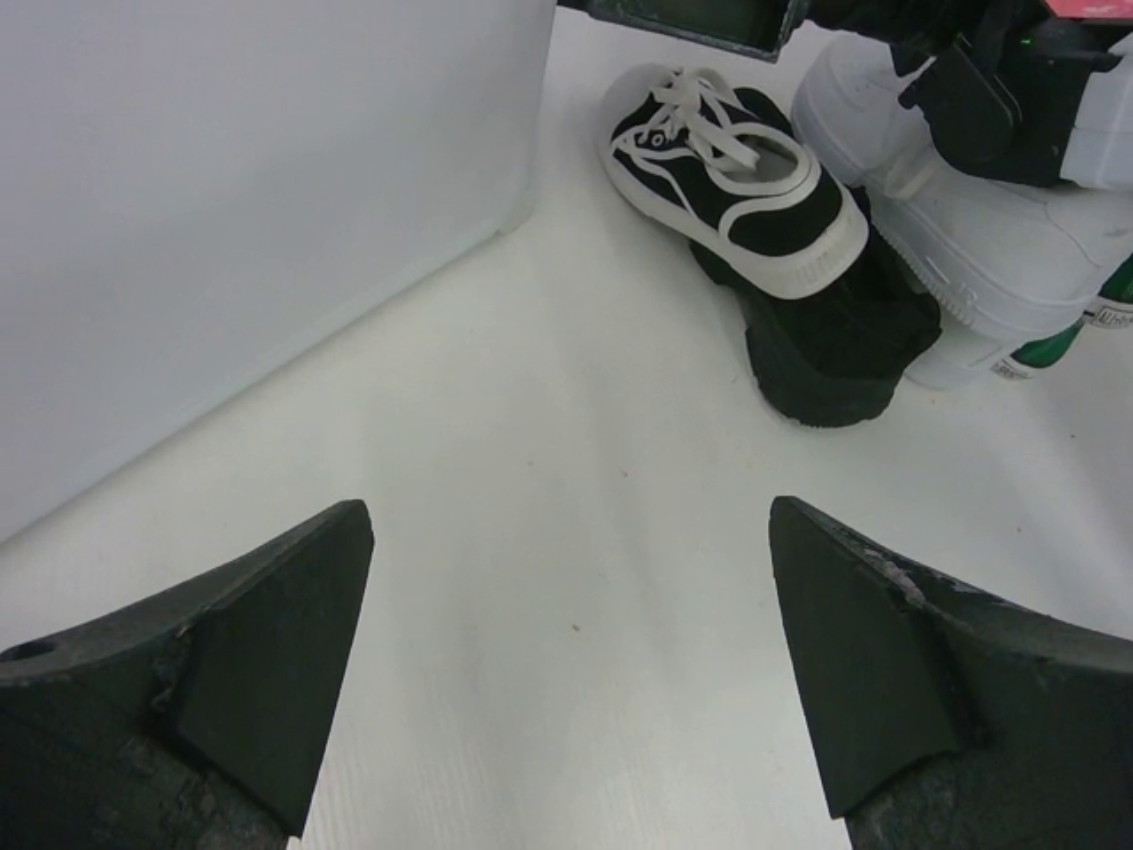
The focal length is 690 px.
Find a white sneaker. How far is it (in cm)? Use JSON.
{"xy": [1017, 257], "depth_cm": 39.8}
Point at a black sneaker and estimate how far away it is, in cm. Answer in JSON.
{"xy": [698, 160], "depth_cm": 44.0}
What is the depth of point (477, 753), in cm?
36.7
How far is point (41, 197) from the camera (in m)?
0.245
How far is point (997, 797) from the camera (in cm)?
7.0
